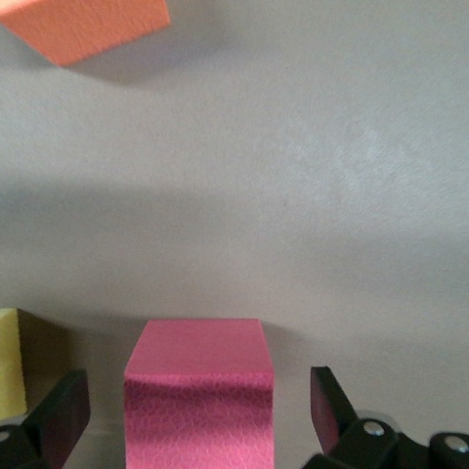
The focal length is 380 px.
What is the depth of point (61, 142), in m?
0.19
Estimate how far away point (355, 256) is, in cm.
20.3
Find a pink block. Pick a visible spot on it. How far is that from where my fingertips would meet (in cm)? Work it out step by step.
Where the fingertips would meet: pixel (200, 373), depth ≈ 16.4 cm
Pink block: pixel (199, 376), depth ≈ 14.5 cm
Ahead = object depth − fingertip depth = 14.5 − 16.4 = -1.9 cm
Right of the fingertips ≈ 0.1 cm
Down from the fingertips ≈ -0.6 cm
Straight-line distance = √(ahead² + right² + down²) = √((-1.9)² + 0.1² + (-0.6)²) = 2.0 cm
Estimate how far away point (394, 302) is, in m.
0.21
